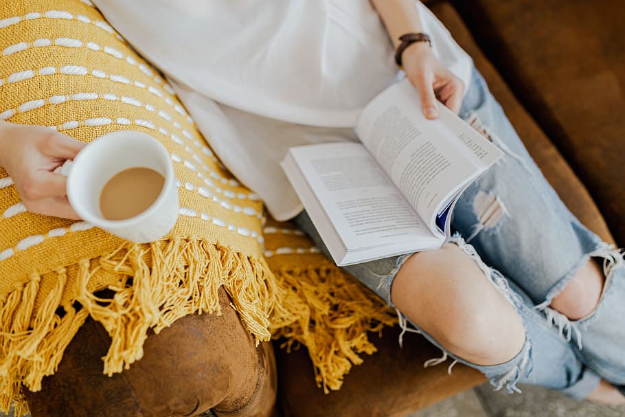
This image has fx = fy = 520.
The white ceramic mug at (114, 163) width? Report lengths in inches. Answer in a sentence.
A gripper closing on the white ceramic mug at (114, 163) needs an opening of about 4 in.
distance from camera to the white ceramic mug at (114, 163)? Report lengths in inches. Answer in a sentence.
In this image, the depth of the white ceramic mug at (114, 163) is roughly 18 in.
